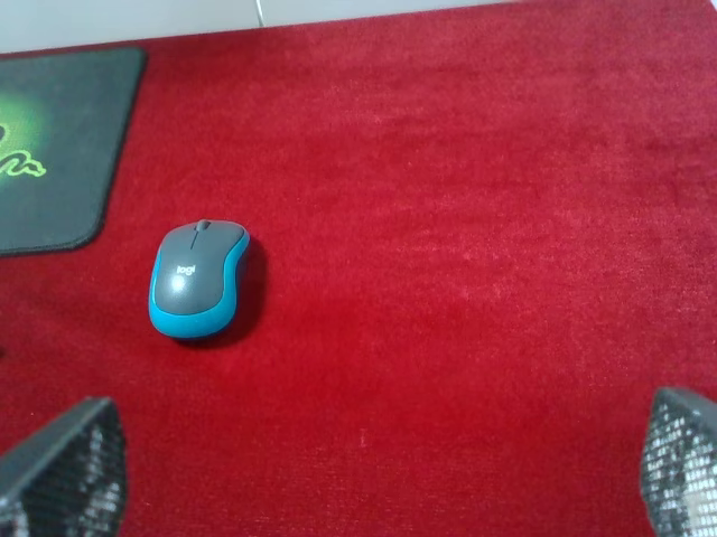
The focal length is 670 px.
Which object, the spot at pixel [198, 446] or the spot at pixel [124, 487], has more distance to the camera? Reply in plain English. That's the spot at pixel [198, 446].
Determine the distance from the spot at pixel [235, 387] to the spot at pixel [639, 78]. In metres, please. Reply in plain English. ~0.39 m
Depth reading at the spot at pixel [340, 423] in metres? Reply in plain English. About 0.38 m from the camera.
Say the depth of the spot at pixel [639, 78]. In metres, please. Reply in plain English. It's about 0.54 m away.
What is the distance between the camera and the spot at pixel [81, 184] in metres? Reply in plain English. 0.53 m, roughly.
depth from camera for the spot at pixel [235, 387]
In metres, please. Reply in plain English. The depth is 0.41 m.
